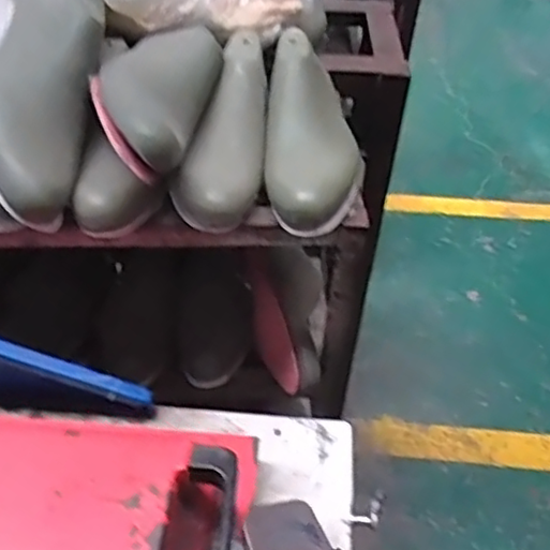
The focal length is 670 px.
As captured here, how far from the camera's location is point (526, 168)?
272.6 centimetres

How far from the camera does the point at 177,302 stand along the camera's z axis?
2.697ft

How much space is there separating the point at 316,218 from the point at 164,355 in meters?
0.297

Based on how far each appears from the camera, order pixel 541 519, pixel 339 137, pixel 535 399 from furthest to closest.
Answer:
pixel 535 399
pixel 541 519
pixel 339 137

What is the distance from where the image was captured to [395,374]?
1.865m

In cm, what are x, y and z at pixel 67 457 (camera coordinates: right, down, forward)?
(-16.2, 14.2, 51.0)

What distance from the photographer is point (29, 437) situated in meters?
0.525

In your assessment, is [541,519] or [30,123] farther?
[541,519]

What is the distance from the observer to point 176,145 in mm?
558

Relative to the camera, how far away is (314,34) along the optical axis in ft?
2.764

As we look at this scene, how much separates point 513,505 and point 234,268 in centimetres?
112.9

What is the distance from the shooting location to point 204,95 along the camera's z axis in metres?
0.630

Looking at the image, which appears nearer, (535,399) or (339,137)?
(339,137)

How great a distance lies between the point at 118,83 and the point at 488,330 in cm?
167.8

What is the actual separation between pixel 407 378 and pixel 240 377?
45.65 inches

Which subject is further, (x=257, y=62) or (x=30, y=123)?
(x=257, y=62)

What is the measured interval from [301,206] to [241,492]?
26.3 centimetres

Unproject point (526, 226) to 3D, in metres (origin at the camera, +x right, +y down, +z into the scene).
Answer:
(0.900, -0.168, 2.435)

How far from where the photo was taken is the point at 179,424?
0.698m

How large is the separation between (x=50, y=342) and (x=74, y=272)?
125 millimetres

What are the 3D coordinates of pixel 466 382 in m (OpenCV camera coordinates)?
(0.540, 0.305, 1.887)

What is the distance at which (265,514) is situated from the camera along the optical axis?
0.551 meters

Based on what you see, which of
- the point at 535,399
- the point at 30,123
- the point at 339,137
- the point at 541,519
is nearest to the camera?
the point at 30,123
